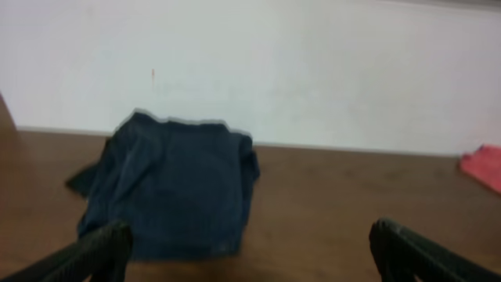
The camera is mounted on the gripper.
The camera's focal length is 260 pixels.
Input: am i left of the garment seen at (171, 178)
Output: No.
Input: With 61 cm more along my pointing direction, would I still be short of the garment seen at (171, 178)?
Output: No.
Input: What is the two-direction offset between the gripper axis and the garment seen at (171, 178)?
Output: Left by 13.1 cm / down by 16.1 cm.
